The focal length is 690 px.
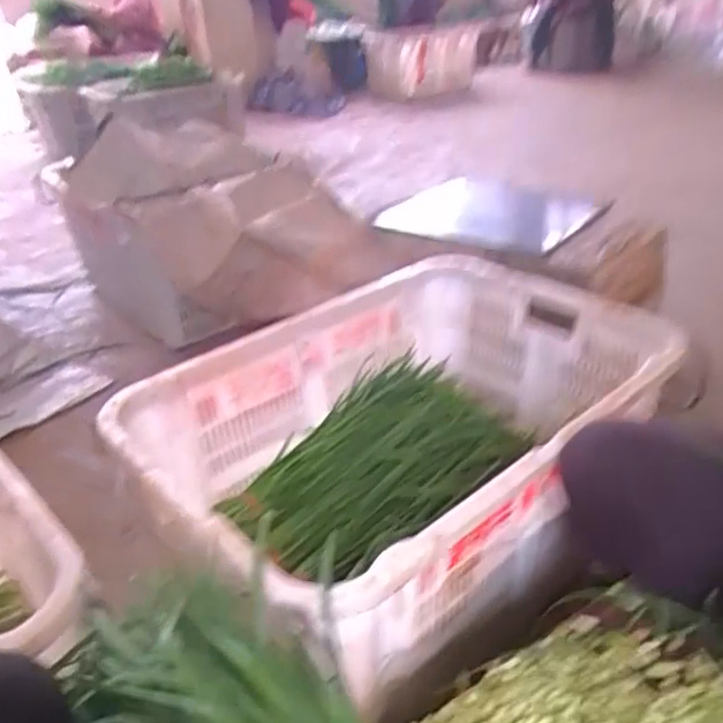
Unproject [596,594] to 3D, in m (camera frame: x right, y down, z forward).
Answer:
(0.241, 0.238, 0.693)

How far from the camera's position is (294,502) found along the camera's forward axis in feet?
3.29

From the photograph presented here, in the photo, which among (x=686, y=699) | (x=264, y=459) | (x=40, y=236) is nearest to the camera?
(x=686, y=699)

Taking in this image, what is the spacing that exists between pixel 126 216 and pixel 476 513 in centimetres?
111.4

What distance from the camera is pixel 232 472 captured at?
1.02 meters

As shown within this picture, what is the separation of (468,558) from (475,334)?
0.58 metres

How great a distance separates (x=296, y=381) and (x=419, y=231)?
77.3 centimetres

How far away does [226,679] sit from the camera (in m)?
0.52

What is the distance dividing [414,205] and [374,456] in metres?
0.86

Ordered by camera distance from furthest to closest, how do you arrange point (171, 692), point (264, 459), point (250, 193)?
point (250, 193) > point (264, 459) > point (171, 692)

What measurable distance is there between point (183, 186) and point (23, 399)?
0.57 metres

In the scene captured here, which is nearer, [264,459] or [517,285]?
[264,459]

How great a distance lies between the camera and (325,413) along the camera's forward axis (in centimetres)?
109.8

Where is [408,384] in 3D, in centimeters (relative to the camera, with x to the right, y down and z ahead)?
(8.2, 4.0, 118.8)

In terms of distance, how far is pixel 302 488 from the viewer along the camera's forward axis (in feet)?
3.34

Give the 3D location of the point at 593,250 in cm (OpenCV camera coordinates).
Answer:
(49.8, -23.8, 147.3)

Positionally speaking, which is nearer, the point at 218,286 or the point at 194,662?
the point at 194,662

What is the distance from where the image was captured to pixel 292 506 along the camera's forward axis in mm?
1000

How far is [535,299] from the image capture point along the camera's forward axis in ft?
3.72

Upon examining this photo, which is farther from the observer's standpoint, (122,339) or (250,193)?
(122,339)

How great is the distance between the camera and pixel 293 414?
42.62 inches

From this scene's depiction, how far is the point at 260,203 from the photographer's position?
5.127 ft

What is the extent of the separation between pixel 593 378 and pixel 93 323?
1.35 meters
